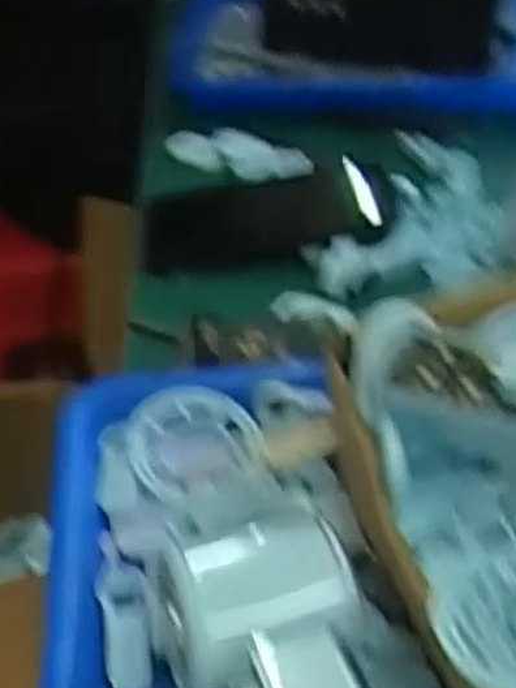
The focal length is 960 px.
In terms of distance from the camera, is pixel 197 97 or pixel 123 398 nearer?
pixel 123 398

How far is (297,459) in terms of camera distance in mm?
416

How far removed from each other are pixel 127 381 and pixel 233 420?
5.2 centimetres

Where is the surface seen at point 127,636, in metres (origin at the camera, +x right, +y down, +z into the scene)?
(-0.049, 0.110, 0.350)

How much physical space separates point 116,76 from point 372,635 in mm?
780

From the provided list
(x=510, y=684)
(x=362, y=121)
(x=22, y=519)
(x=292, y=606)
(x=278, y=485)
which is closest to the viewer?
(x=510, y=684)

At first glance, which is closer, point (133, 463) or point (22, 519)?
point (133, 463)

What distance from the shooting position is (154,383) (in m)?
0.44

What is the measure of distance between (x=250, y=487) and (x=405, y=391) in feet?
0.34

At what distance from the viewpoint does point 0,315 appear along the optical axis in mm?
957

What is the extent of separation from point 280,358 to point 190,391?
45 mm

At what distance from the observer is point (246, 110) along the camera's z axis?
68.3cm

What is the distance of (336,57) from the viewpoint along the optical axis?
773mm

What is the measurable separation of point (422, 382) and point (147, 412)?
0.15 m

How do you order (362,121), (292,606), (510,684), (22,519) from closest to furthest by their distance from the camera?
(510,684) → (292,606) → (362,121) → (22,519)

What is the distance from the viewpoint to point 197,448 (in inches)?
16.50

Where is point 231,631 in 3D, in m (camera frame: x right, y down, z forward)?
(-0.009, 0.093, 0.305)

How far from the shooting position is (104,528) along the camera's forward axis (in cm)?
38.7

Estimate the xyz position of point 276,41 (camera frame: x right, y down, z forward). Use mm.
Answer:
(13, -230, 767)

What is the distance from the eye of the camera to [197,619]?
0.30 m

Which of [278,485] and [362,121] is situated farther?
[362,121]

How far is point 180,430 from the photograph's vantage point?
42.7 centimetres

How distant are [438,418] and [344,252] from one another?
218 mm
